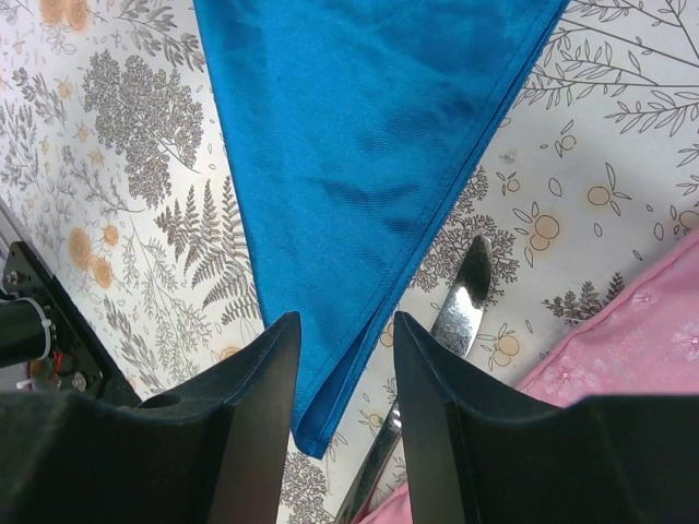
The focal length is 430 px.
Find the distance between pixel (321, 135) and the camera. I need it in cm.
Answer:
24.6 cm.
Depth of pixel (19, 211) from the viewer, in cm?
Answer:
45.6 cm.
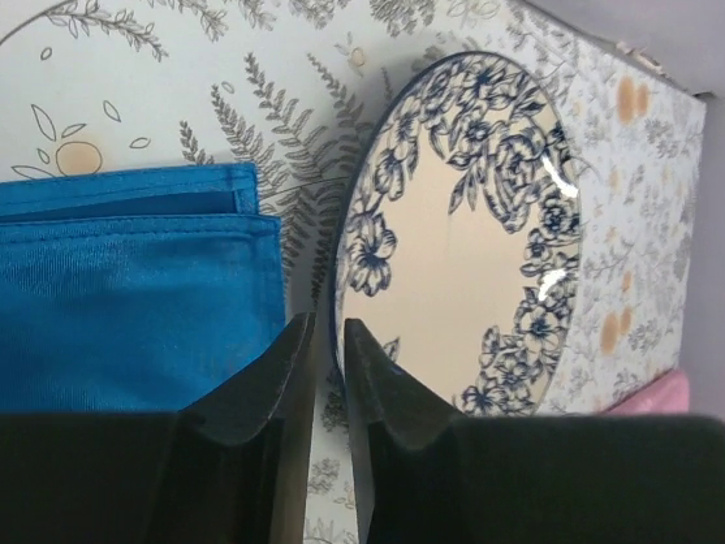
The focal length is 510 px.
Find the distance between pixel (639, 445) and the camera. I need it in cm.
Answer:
3.3 cm.
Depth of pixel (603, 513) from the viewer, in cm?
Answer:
3.0 cm.
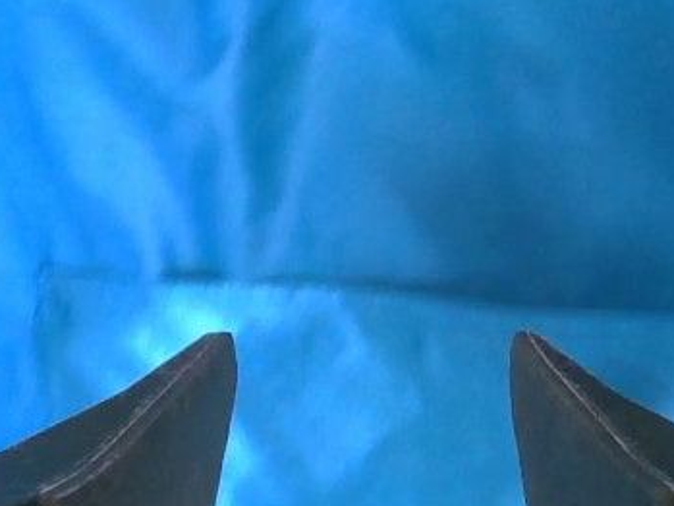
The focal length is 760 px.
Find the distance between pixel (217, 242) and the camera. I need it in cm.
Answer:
23.8 cm.
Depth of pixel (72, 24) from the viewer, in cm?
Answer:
25.1 cm.
